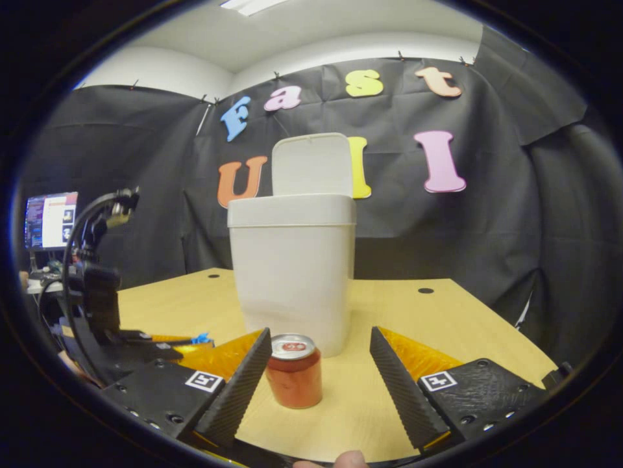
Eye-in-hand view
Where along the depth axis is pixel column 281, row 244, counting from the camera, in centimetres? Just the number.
29.3
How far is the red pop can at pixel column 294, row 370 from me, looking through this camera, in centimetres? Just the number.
16.1
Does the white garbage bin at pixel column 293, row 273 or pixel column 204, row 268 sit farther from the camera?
pixel column 204, row 268
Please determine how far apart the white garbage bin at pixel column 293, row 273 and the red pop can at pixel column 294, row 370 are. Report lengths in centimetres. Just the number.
15.9
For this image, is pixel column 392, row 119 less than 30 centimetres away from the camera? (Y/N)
N
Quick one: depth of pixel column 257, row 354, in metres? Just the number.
0.106
